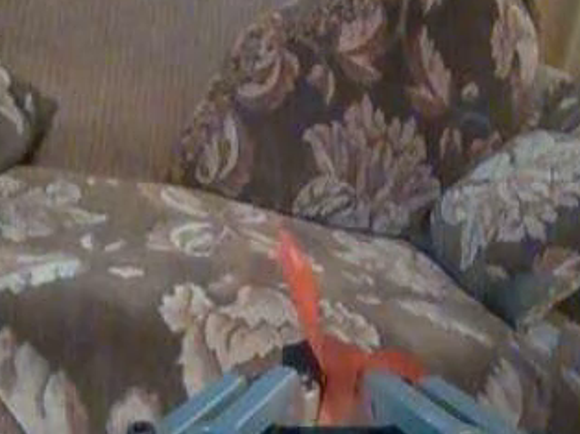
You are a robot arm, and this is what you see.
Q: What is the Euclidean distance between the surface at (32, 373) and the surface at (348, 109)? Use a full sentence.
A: The straight-line distance between the surface at (32, 373) and the surface at (348, 109) is 78.4 cm.
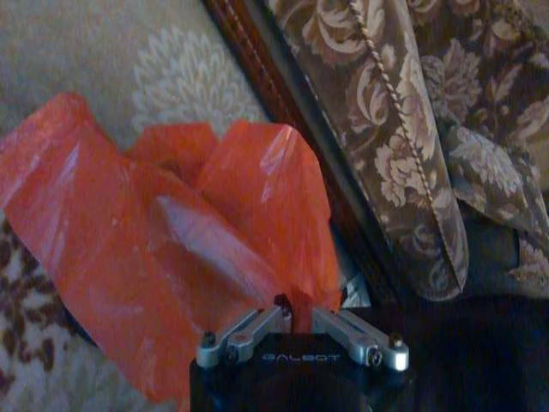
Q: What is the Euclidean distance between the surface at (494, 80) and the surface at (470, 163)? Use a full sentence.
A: The straight-line distance between the surface at (494, 80) and the surface at (470, 163) is 33.9 cm.
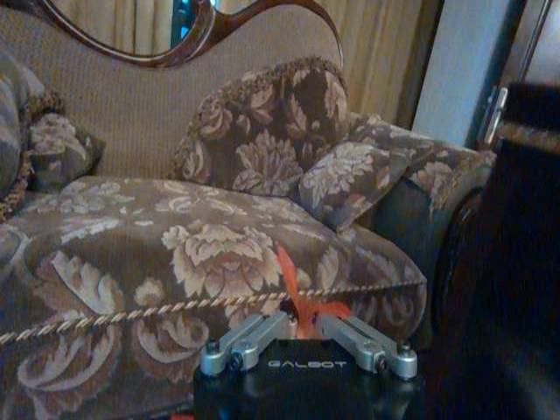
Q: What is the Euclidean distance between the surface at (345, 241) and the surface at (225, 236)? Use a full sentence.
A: The straight-line distance between the surface at (345, 241) and the surface at (225, 236) is 38.4 cm.
